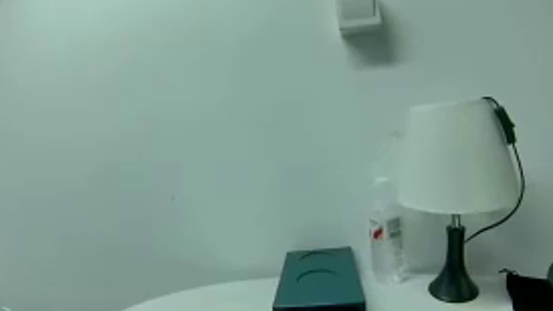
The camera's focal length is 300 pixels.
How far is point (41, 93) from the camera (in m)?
0.883
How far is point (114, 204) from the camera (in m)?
0.851
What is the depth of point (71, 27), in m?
0.802
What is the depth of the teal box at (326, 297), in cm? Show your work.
True span ~ 14.7 cm
Endpoints: (275, 297), (364, 297)
Span in pixels = 364 - 275 = 89 px
Depth = focal length * true span / span in pixels = 300 * 14.7 / 89 = 49.6 cm
